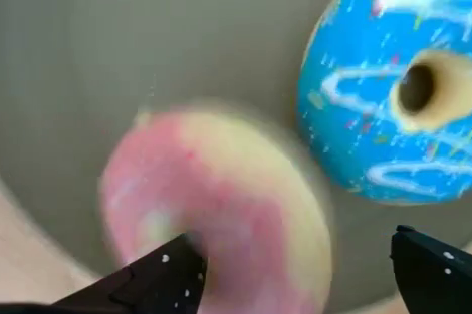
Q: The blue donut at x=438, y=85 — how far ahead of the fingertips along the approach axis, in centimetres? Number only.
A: 1.7
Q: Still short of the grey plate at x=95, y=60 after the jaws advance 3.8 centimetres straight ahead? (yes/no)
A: no
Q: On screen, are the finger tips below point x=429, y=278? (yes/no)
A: no
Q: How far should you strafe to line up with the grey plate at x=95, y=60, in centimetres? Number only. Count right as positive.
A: -6.9
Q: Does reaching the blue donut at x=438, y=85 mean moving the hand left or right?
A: right
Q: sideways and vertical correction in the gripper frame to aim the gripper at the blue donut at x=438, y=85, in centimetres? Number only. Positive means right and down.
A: (4.6, -4.8)
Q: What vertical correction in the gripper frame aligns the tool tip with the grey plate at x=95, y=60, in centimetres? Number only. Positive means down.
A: -5.6
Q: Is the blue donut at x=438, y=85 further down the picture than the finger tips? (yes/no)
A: no
